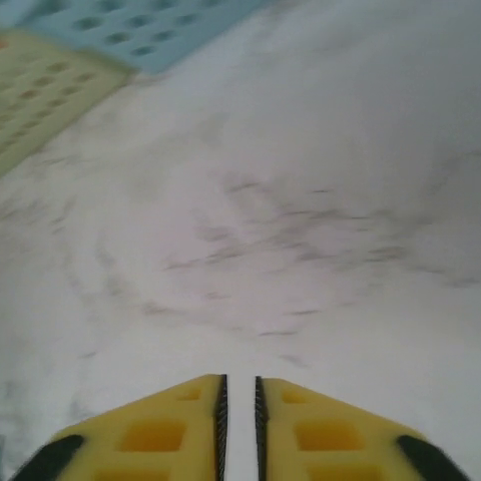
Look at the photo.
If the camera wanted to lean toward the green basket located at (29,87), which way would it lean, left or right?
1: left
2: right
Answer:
1
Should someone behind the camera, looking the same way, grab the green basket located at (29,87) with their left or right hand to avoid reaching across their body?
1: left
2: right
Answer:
1
